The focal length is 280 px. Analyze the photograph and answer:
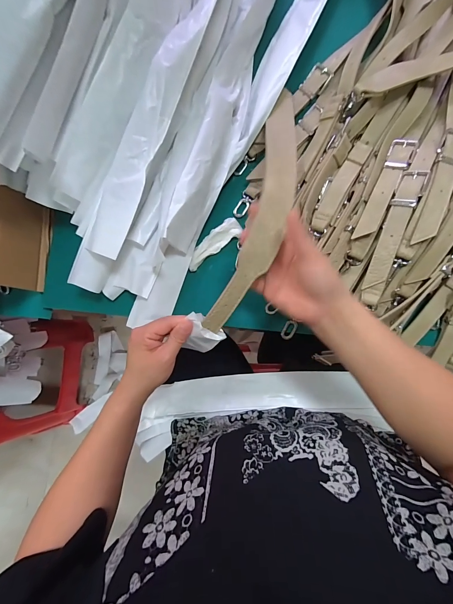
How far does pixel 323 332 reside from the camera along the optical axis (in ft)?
0.99

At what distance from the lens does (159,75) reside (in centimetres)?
33.4

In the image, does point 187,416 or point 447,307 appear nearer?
point 447,307

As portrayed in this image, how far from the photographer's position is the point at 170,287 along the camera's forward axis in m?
0.39

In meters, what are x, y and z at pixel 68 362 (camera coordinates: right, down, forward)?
(-0.568, 0.218, 0.997)

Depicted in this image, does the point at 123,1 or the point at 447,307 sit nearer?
the point at 123,1

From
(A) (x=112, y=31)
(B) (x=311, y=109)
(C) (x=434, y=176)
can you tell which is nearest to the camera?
(A) (x=112, y=31)

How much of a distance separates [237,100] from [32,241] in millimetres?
361

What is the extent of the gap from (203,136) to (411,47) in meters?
0.36

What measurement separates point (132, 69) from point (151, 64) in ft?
0.08

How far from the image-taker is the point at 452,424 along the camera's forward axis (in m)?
0.26

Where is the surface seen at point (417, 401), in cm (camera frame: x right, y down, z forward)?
(18.7, 9.7, 27.3)

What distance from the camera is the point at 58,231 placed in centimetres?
41.7

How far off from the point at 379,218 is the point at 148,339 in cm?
32.8

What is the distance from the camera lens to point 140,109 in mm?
343

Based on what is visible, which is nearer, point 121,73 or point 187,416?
point 121,73

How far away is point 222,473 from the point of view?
0.23m

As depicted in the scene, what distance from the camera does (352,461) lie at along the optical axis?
0.738 feet

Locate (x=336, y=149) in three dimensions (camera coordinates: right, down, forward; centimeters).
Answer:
(15.7, -21.6, 39.4)

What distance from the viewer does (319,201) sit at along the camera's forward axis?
1.326 ft

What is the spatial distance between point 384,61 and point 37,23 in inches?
16.99

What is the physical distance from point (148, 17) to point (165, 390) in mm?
531

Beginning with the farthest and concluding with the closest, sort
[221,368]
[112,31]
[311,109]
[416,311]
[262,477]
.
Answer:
[221,368] > [311,109] > [416,311] > [112,31] > [262,477]
